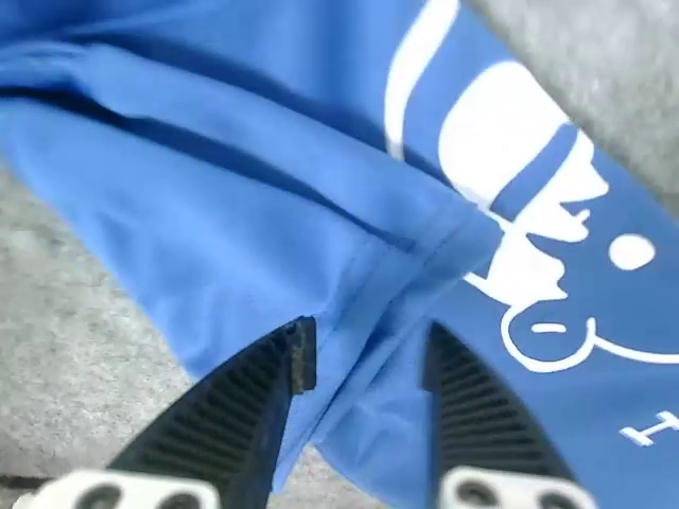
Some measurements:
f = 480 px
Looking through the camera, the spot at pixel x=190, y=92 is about 119 mm away.
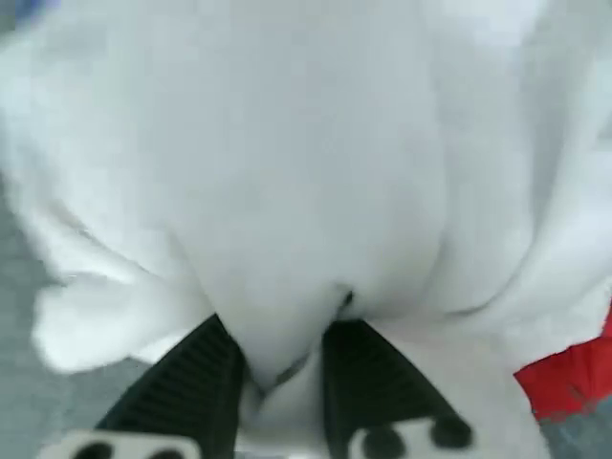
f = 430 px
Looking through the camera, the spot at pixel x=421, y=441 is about 74 mm away.
